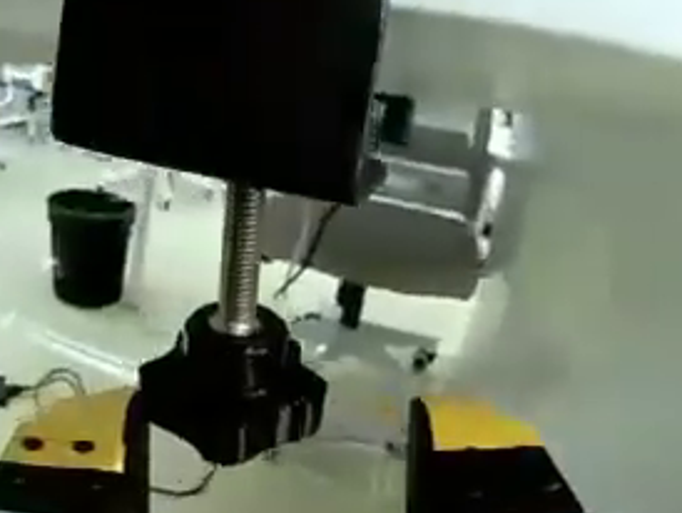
As for the spot at pixel (118, 197) and the black knob at (232, 392), the farther away is the spot at pixel (118, 197).
As for the black clamp fixture at (225, 56) and the spot at pixel (324, 464), the farther away is the spot at pixel (324, 464).
As for the black waste bin at (93, 247) and the spot at pixel (309, 402), the farther away is the black waste bin at (93, 247).
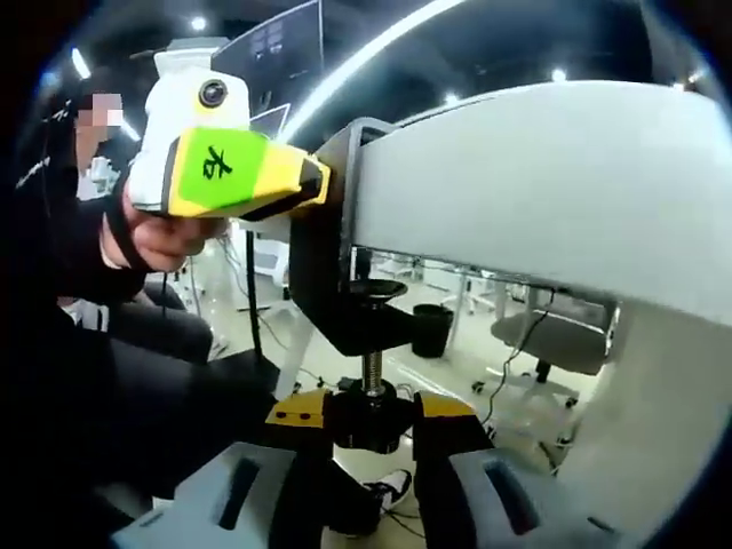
As for the black clamp knob at (367, 414) and the black C-shaped clamp fixture at (339, 300), the farther away is the black clamp knob.
As for the spot at pixel (313, 404) and the spot at pixel (446, 383), the farther away is the spot at pixel (446, 383).
As for the spot at pixel (402, 384) and the spot at pixel (301, 419), the farther away is the spot at pixel (402, 384).
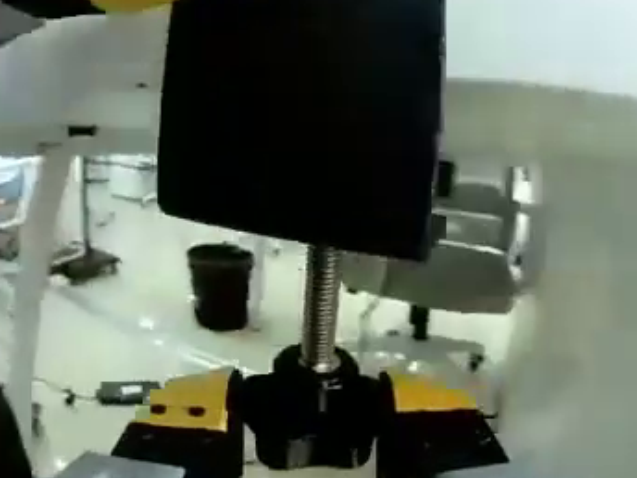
As for the spot at pixel (374, 95) and the spot at pixel (108, 301), the farther away is the spot at pixel (108, 301).
As for the spot at pixel (130, 282) and the spot at pixel (202, 297), the farther away is the spot at pixel (130, 282).
As for the black plastic knob at (313, 408) and the spot at pixel (113, 347), the farther away is the spot at pixel (113, 347).
